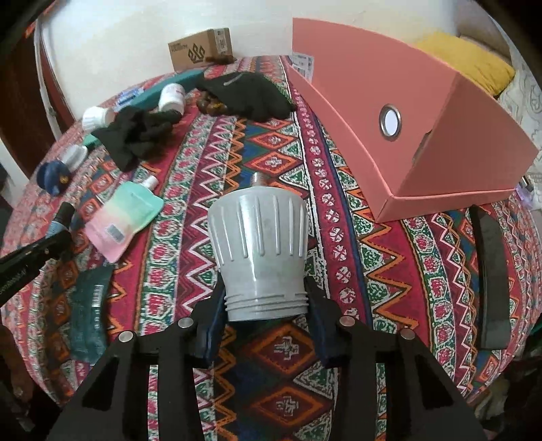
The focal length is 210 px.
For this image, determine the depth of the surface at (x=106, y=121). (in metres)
Roughly 0.286 metres.
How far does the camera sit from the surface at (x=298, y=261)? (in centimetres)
Depth: 9.9 centimetres.
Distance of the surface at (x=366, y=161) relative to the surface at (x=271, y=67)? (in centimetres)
Somewhere around 39.8 centimetres.
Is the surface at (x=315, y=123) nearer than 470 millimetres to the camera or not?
Yes
